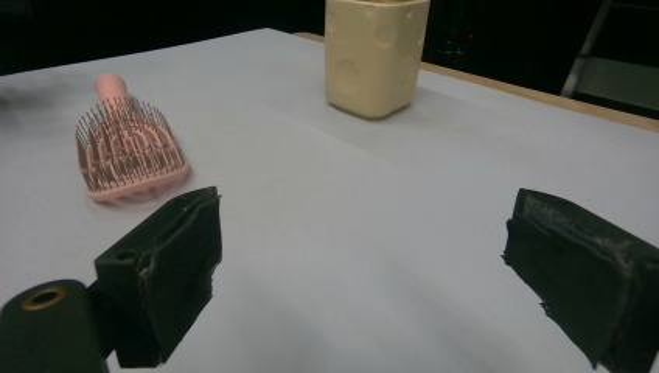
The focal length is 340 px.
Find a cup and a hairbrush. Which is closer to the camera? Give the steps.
Cup: pixel (373, 27), depth ~ 29.4 cm
Hairbrush: pixel (131, 160), depth ~ 26.0 cm
Depths: 26.0 < 29.4
Answer: hairbrush
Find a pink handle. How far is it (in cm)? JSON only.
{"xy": [111, 84], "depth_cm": 35.3}
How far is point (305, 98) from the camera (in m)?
0.397
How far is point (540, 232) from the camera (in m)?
0.077
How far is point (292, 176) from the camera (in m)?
0.272
